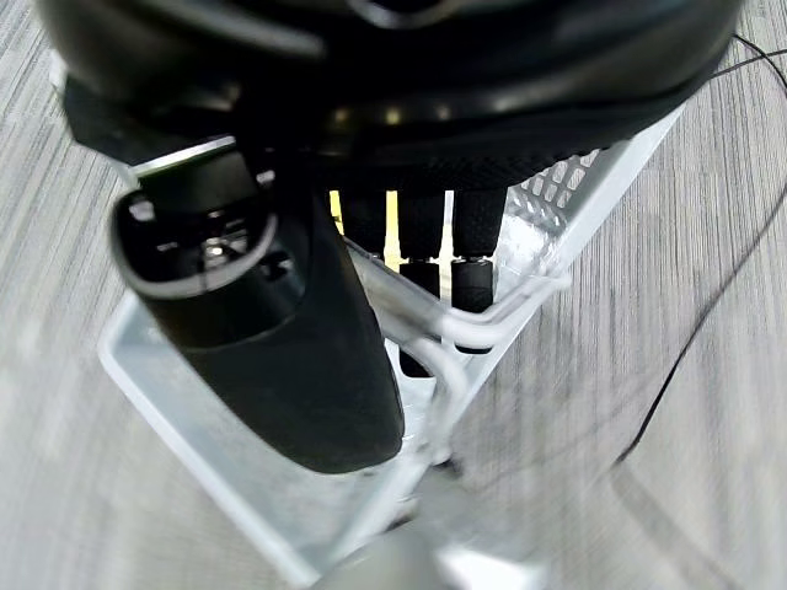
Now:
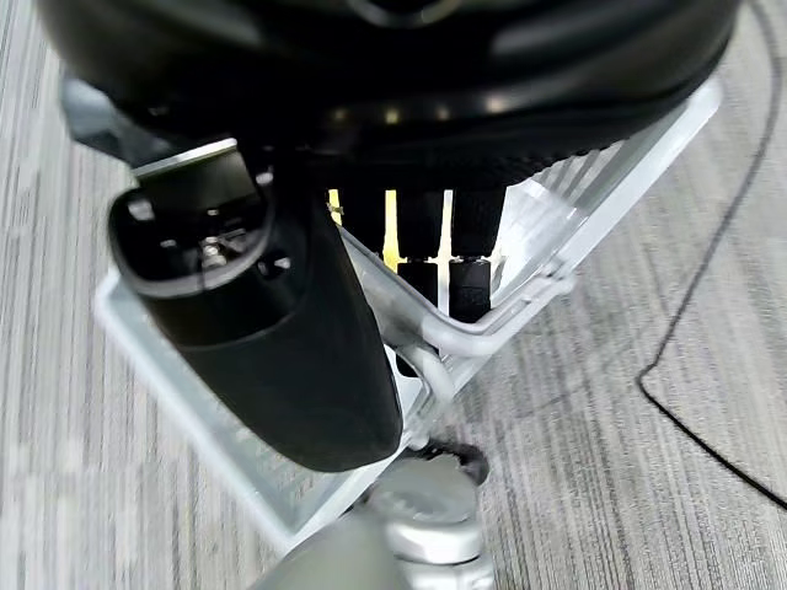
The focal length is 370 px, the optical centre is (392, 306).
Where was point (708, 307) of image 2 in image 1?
[660, 360]
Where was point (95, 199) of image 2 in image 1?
hidden
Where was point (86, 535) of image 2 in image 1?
[25, 414]
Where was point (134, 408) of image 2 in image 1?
[103, 312]
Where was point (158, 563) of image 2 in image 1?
[78, 457]
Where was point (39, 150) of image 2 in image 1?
hidden
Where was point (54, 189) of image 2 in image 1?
hidden
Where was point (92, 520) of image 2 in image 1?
[35, 402]
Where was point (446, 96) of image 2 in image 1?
on the gripper
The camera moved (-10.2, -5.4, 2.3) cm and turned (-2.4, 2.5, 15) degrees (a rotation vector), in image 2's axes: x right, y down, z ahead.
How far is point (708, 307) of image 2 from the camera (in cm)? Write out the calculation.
Match in image 1: (660, 360)
Lens distortion: small
Without the rotation = (660, 360) rotated by (2.4, -2.5, -15) degrees = (639, 276)
Disparity in x = 639 - 708 = -69 px
Pixels from centre = 639 - 392 = 247 px
Depth = (focal length * move right - pixels from centre * move ahead) / disparity = (370 * (-10.2) - 247 * 2.3) / (-69) = (-3774 - 568.1) / (-69) = -4342.1 / (-69) = 62.9 cm
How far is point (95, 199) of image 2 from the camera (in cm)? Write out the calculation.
Match in image 1: hidden, so can't triangulate
Depth by eye: about 77.0 cm
